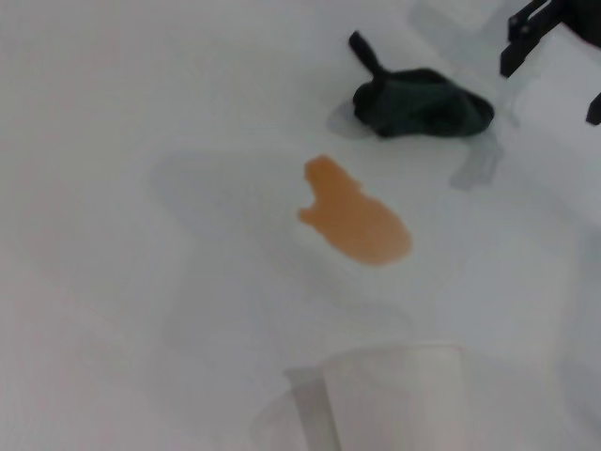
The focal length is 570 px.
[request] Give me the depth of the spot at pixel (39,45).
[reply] 37.2 cm
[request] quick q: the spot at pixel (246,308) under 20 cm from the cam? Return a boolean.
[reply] False
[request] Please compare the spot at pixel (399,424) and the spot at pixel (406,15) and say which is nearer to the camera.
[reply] The spot at pixel (399,424)
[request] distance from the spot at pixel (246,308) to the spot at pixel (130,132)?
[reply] 13.4 cm
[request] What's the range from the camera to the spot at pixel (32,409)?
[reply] 26.0 cm
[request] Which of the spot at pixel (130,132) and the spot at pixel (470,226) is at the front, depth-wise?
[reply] The spot at pixel (130,132)
